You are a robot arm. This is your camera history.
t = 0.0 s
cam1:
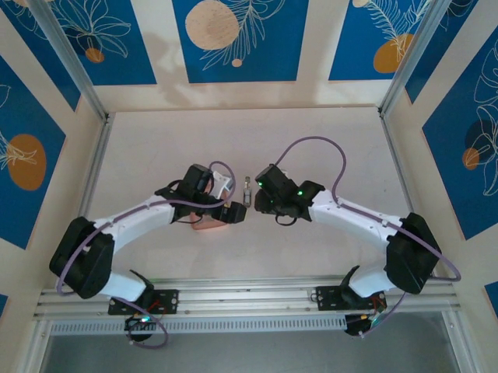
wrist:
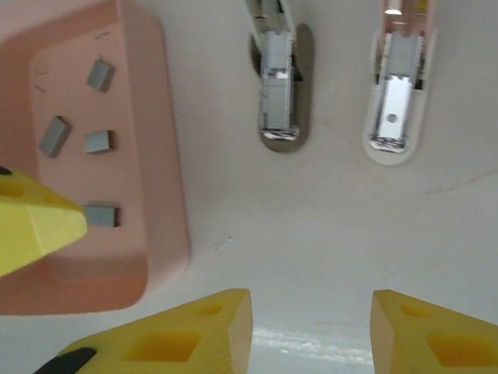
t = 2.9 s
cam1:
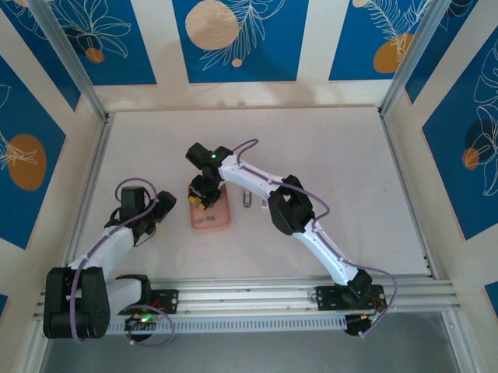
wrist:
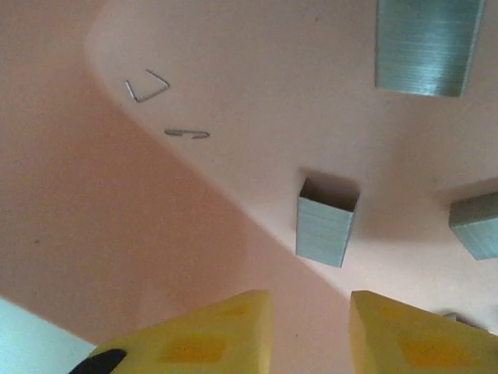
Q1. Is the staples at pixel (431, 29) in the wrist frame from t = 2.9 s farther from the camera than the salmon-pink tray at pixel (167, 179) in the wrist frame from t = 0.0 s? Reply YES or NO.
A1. NO

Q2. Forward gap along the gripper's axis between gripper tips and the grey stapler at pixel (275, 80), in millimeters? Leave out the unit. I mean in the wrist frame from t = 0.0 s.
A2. 130

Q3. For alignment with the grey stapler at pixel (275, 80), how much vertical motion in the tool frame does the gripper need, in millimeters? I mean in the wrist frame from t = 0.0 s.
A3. up 23

